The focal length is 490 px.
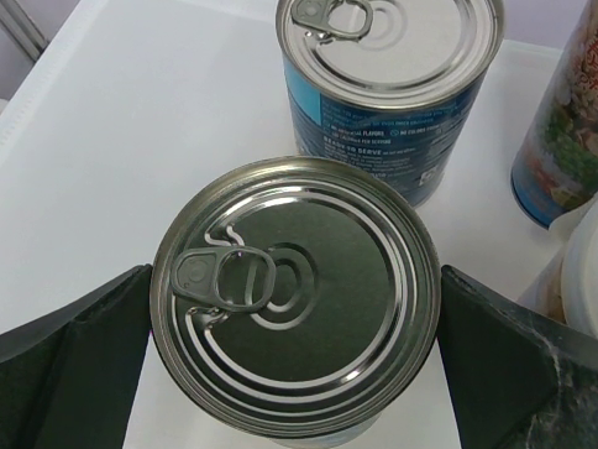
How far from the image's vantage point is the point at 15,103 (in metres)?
0.299

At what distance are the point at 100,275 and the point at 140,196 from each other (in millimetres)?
49

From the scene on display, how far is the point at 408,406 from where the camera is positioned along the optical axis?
0.226 metres

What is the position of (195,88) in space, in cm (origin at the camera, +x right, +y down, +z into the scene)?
(-6.5, -8.6, 30.3)

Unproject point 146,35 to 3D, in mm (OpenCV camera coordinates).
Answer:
(-102, -127, 319)

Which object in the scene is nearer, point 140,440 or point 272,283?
point 272,283

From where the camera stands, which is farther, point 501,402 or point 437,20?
point 437,20

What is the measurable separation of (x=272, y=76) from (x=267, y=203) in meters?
0.188

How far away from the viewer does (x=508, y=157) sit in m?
0.273

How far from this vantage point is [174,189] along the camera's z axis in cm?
27.8

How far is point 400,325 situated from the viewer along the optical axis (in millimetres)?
125

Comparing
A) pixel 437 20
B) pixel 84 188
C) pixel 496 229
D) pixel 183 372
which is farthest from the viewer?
pixel 84 188

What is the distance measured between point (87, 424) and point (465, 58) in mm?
163

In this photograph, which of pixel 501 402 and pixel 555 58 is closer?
pixel 501 402

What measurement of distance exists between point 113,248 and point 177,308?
0.153 meters

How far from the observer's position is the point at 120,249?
0.264 m

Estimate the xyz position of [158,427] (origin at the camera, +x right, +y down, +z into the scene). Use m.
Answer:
(-0.066, 0.095, 0.227)

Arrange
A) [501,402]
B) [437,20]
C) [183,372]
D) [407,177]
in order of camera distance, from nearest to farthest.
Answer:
[501,402] < [183,372] < [437,20] < [407,177]

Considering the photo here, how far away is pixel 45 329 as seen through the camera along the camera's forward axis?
9.4cm

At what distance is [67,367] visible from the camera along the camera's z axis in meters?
0.090

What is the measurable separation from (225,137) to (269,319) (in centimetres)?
18.3

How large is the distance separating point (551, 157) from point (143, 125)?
8.84 inches

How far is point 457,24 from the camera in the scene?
180mm
